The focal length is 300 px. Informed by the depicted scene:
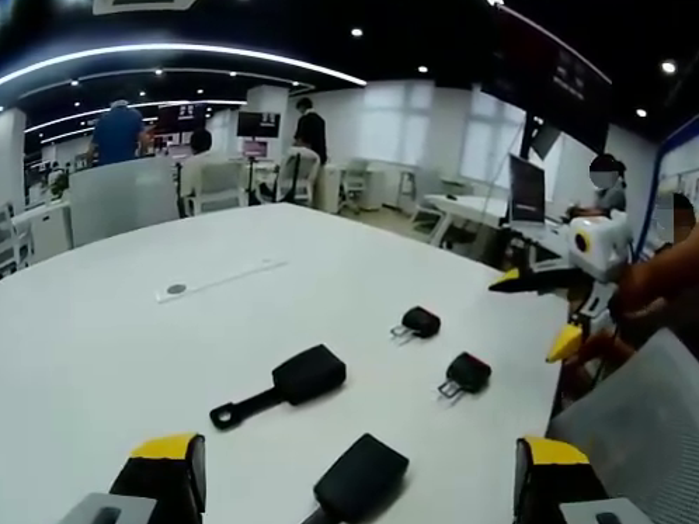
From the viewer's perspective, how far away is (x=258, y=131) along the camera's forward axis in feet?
10.887

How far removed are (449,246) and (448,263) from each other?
1649 millimetres

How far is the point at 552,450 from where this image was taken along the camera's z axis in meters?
0.068

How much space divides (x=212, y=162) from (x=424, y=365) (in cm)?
247.1

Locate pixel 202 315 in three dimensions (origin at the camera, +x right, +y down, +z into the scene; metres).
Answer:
(-0.229, 0.078, 0.418)

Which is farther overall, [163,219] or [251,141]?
[251,141]

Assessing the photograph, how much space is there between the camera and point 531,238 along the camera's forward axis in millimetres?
772

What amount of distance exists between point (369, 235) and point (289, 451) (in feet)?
2.374

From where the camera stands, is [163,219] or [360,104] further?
[360,104]

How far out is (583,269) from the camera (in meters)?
0.282

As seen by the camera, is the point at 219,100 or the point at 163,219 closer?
the point at 163,219

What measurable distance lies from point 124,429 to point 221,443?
116 millimetres

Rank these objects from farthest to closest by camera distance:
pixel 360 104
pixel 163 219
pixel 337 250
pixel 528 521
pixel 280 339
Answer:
1. pixel 360 104
2. pixel 163 219
3. pixel 337 250
4. pixel 280 339
5. pixel 528 521

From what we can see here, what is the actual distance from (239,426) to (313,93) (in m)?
6.259

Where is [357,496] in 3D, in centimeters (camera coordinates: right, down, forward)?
(0.5, 17.3, 17.1)

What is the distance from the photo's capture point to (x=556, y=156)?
268.8 cm

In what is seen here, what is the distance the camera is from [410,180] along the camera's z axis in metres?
4.045

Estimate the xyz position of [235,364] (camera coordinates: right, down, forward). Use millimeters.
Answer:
(-142, 123, 330)

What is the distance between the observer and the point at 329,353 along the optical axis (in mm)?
326

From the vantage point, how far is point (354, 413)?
28.0cm

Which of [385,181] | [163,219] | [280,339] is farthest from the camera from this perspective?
[385,181]

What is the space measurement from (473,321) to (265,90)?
6173 millimetres

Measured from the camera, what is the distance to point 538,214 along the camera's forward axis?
0.913 metres
